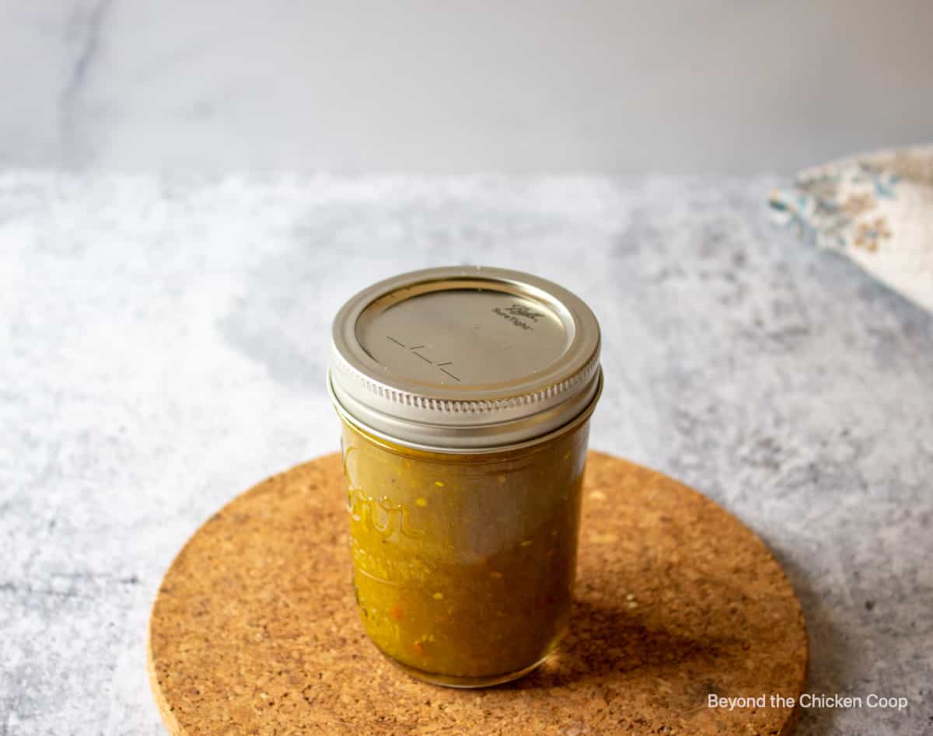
Longest side of the metal jar lid — how long?
Options: 45 mm | 72 mm

72 mm

length the cork trivet please
Options: 195 mm | 345 mm

195 mm

Checking: how far is the metal jar lid from my camera right now?
Options: 447 mm | 120 mm | 232 mm | 62 mm

447 mm

Depth reading at the mason jar at pixel 466,465?
Options: 613 mm | 305 mm | 433 mm

433 mm

Measure the width of the mason jar at pixel 466,465 from the image.
Options: 33 mm | 65 mm

65 mm

